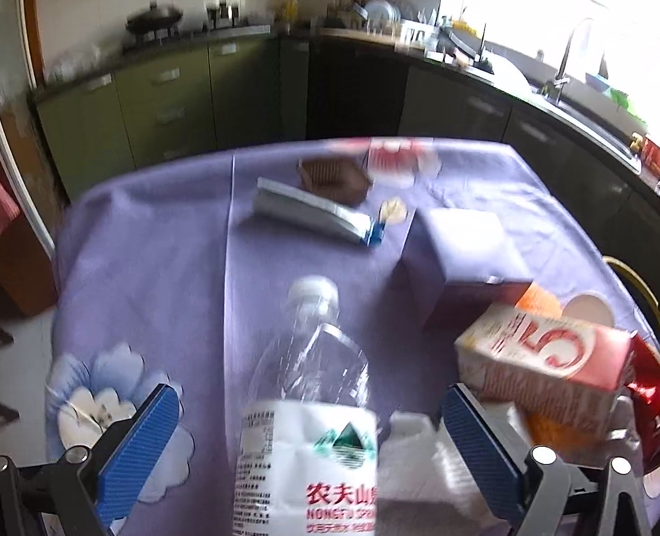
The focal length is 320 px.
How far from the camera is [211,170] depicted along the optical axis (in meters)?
0.334

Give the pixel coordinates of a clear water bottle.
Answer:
(307,457)

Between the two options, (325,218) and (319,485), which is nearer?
(319,485)

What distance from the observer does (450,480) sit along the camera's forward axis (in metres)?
0.120

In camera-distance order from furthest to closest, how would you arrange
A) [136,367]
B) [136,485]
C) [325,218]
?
[325,218]
[136,367]
[136,485]

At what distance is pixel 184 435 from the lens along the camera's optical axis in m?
0.163

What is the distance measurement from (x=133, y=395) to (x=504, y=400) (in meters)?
0.243

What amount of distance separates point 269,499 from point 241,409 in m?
0.085

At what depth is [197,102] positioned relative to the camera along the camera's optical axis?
1393mm

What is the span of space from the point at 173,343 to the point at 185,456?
0.084 m

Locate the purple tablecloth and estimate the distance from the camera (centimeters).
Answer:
[167, 281], 24.5 centimeters

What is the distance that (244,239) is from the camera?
0.287 metres

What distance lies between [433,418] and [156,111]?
1687mm

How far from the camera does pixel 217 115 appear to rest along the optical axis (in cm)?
150.7

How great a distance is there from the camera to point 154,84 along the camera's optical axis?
1.193 m

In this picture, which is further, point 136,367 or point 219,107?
point 219,107

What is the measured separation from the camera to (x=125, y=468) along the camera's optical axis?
6.0 cm

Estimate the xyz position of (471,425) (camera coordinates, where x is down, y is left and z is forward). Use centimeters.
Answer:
(4.7, -4.5, 8.4)

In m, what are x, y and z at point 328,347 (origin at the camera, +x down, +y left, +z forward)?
(0.043, 0.001, 0.170)
